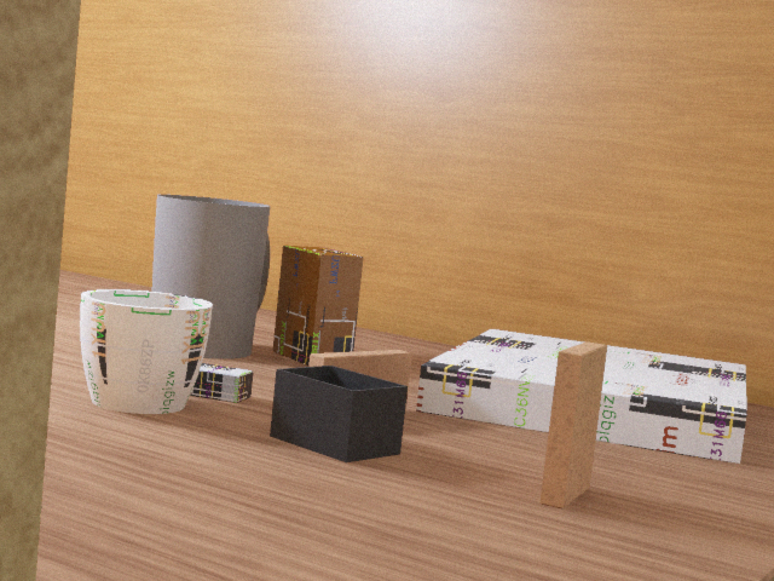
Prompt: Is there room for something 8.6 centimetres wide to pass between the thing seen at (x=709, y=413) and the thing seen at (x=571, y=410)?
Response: Yes

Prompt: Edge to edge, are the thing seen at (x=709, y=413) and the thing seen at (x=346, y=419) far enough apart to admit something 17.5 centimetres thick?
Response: No

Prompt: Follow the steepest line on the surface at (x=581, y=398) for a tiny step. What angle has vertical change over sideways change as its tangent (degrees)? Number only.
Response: 89

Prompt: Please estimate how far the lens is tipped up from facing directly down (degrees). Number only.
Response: 84

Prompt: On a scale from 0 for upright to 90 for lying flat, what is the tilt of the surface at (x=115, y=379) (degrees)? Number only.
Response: 14

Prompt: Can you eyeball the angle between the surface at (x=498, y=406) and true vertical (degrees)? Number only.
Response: 0

